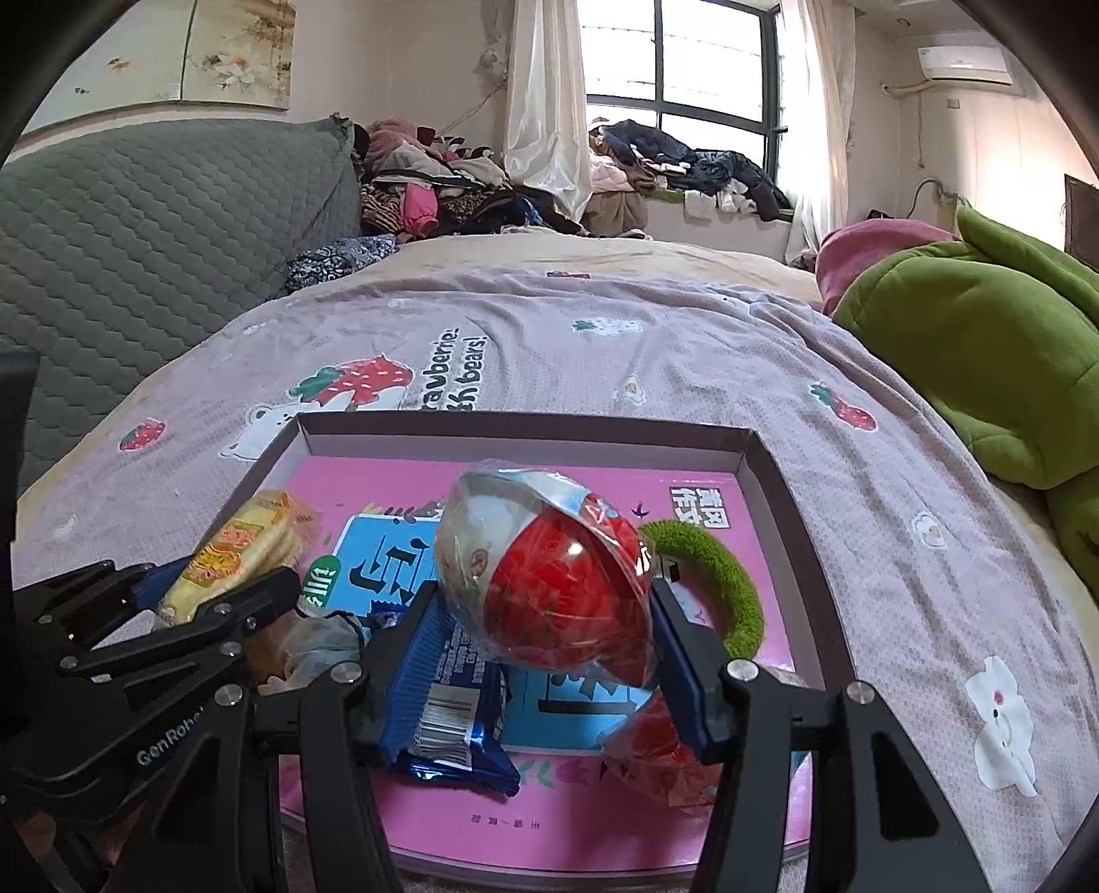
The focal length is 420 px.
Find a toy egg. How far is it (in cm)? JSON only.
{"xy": [543, 571], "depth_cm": 9.1}
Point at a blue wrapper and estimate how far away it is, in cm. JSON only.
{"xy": [455, 745], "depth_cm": 11.2}
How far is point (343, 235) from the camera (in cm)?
110.8
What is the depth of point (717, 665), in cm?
7.7
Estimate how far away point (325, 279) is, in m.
0.85
